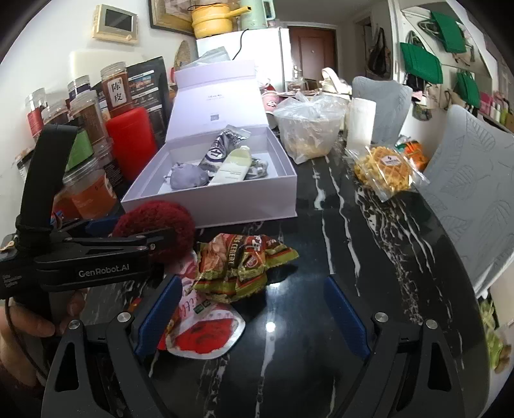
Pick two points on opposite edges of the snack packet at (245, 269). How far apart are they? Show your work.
Real size ≈ 5.0 cm
Edge pixels: (244, 297), (247, 235)
Apparent size = √((247 − 244)² + (297 − 235)²) = 62 px
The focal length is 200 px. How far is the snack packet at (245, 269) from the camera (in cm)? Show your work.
Depth = focal length × real size ÷ apparent size = 200 × 5.0 ÷ 62 = 16.1 cm
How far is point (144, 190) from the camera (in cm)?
27.2
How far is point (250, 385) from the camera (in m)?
0.110
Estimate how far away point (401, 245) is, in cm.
19.0
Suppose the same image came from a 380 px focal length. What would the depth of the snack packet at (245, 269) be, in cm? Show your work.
Depth = focal length × real size ÷ apparent size = 380 × 5.0 ÷ 62 = 30.6 cm
